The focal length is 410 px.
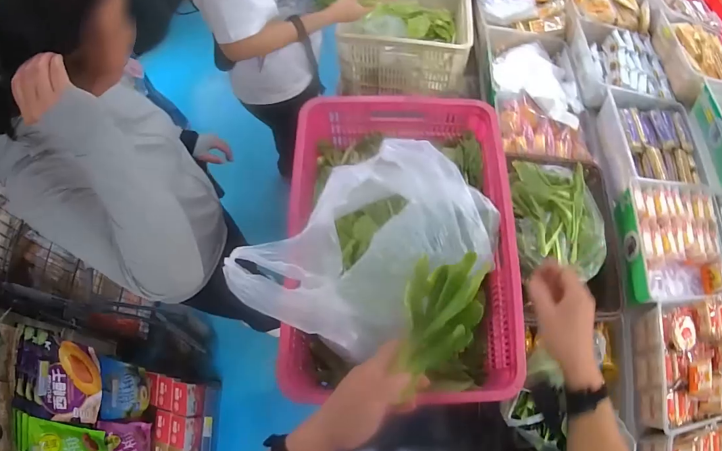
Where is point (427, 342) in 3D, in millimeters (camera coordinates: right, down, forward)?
(65, 114, 382)

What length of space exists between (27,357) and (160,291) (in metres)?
0.65

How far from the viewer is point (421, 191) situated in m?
0.68

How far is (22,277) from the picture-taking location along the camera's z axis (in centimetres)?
126.2

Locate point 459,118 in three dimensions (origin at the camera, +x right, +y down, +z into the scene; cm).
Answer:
(21.9, -24.0, 87.2)

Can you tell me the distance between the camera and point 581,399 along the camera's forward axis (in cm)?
40.2

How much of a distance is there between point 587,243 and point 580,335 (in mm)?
387

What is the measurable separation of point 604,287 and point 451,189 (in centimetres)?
48.7

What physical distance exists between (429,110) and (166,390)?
125.8 centimetres

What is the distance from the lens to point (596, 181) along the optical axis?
89.7cm

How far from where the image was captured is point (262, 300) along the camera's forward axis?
22.56 inches

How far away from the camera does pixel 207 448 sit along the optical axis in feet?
4.31

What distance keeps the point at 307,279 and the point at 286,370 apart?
16.4 centimetres

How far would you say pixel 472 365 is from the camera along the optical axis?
0.80 metres

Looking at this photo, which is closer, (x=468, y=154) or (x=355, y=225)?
(x=355, y=225)

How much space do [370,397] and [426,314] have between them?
10.2 cm

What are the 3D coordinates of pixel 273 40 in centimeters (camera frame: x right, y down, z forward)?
(-20.1, -41.8, 83.8)

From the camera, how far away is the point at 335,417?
0.37 metres

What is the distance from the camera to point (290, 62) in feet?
3.45
